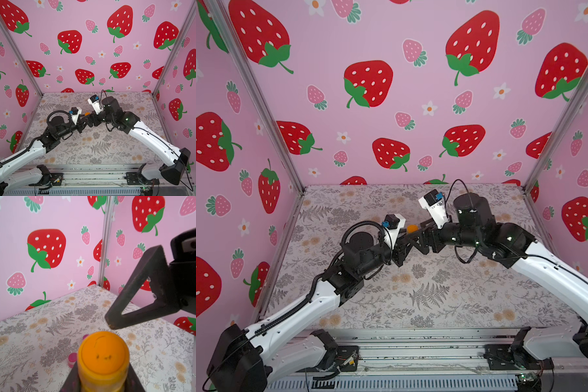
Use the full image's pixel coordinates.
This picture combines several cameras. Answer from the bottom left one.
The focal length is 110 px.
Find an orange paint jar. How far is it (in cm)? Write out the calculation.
Location: (103, 382)
Opposite edges: (77, 361), (129, 361)
Size in pixels = 129 - 77 = 52 px
True size ≈ 3.0 cm
Distance = focal length · true size / size in pixels = 110 · 3.0 / 52 = 6.3 cm
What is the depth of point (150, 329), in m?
0.542
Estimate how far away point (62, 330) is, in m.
0.468
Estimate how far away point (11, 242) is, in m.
0.403
